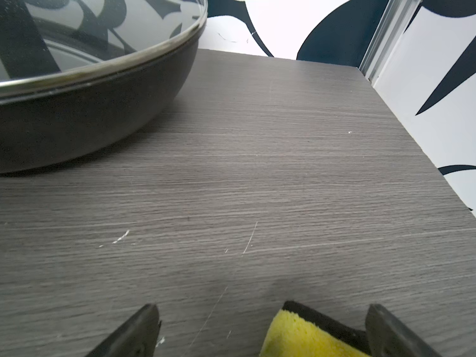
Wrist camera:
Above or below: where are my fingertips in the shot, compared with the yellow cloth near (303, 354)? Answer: In the shot, the fingertips are above the yellow cloth near (303, 354).
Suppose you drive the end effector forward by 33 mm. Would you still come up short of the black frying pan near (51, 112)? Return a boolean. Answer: true
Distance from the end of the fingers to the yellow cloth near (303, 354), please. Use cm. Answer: It's 3.1 cm.
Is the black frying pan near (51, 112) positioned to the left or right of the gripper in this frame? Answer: Left, no doubt.
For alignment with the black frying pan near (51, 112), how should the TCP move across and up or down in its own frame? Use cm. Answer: It's 11.5 cm left and 7.4 cm up in the gripper's frame.
